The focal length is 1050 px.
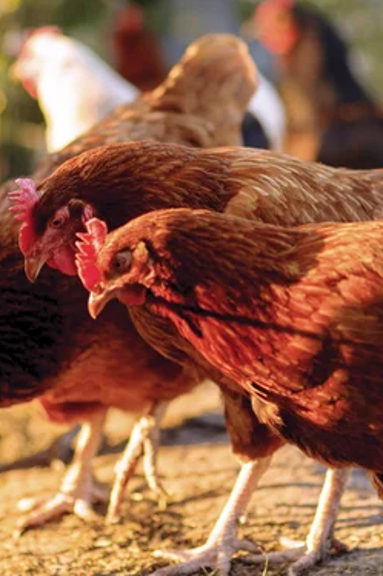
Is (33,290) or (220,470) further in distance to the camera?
(220,470)

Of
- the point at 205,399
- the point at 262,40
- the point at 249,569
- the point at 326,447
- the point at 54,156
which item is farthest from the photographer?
the point at 262,40

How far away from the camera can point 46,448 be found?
413 cm

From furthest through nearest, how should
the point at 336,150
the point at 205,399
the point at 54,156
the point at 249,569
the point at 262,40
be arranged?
the point at 262,40 → the point at 336,150 → the point at 205,399 → the point at 54,156 → the point at 249,569

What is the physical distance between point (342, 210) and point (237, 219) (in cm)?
44

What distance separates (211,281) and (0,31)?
177 inches

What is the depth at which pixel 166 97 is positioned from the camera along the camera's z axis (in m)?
3.45

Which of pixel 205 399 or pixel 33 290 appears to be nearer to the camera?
pixel 33 290

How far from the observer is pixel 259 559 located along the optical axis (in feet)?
8.83

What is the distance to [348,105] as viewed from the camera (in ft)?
20.3

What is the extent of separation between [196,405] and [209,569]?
1.77 meters

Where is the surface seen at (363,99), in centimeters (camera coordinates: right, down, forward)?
(107, -117, 652)

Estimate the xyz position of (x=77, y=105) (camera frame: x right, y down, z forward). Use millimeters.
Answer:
(-519, -831, 4763)

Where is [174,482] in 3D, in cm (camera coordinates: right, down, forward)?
(-6, 63, 343)

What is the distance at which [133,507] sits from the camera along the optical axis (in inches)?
128

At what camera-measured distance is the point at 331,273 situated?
2.06 metres

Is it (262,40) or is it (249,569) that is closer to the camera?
(249,569)

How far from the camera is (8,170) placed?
6151 millimetres

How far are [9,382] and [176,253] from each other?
89 centimetres

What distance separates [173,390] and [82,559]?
53 centimetres

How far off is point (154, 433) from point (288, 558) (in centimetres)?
70

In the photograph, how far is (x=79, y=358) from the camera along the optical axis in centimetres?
283

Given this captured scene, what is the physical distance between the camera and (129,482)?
346cm
